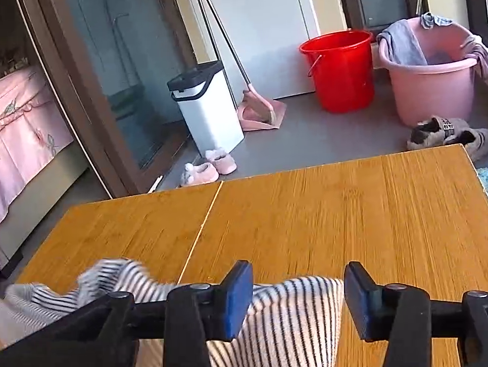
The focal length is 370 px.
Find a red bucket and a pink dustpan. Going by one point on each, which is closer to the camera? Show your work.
Red bucket: at (337, 70), depth ≈ 154.9 cm
Pink dustpan: at (258, 110), depth ≈ 176.3 cm
Depths: 154.9 < 176.3
Answer: red bucket
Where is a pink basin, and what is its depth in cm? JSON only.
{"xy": [434, 80], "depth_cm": 122.3}
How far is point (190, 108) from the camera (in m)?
1.492
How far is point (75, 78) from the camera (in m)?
1.091
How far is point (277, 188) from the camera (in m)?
0.373
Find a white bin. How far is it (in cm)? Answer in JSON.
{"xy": [209, 107], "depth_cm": 150.6}
